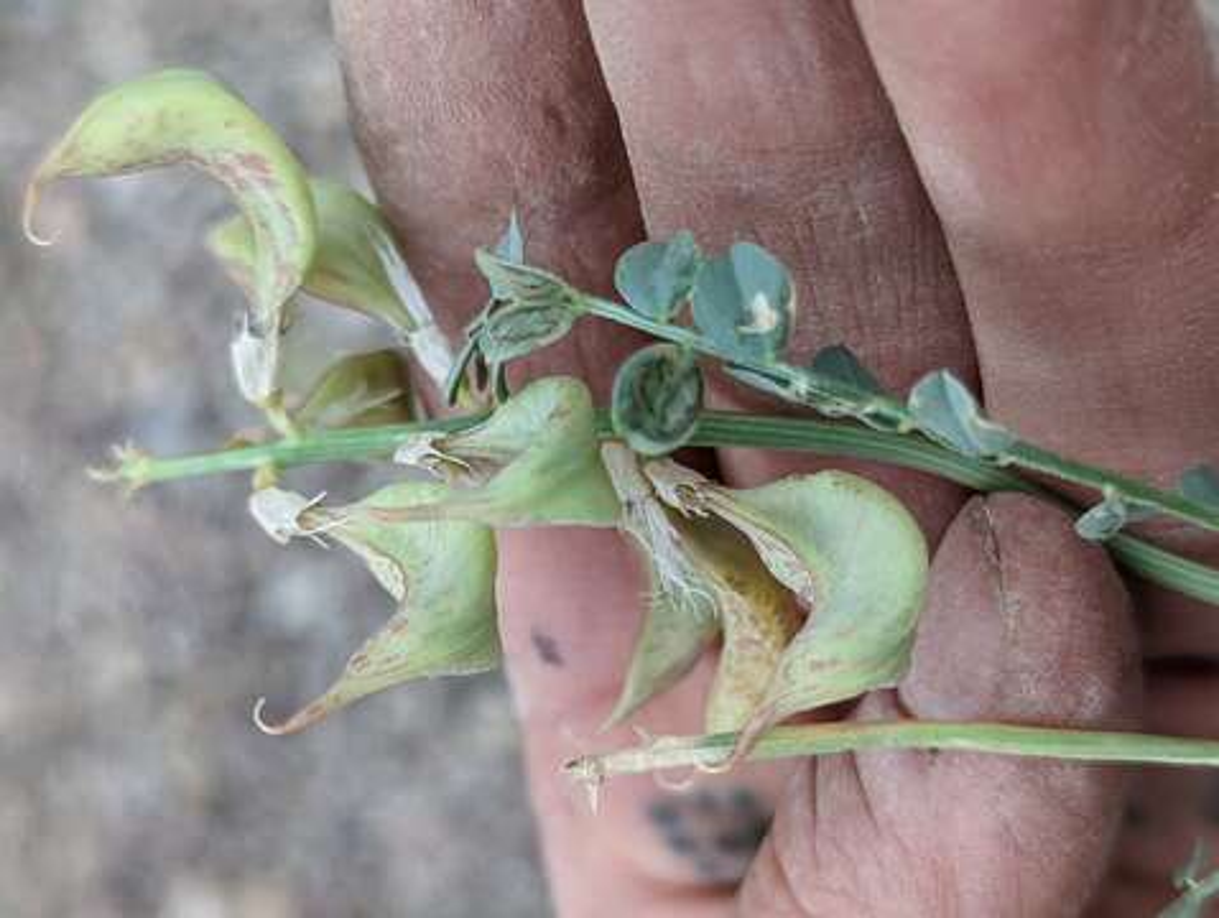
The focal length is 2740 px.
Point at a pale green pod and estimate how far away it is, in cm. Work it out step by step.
Pixel: (225, 159)
Opposite edges: (116, 87), (297, 286)
Span in pixels = sqrt((297 - 116)^2 + (286 - 87)^2) = 269 px
True span ≈ 2.0 cm
Depth = focal length * true span / span in pixels = 2740 * 2.0 / 269 = 20.4 cm
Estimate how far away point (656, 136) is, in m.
0.22
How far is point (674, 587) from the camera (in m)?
0.21
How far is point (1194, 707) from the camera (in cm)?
23.9
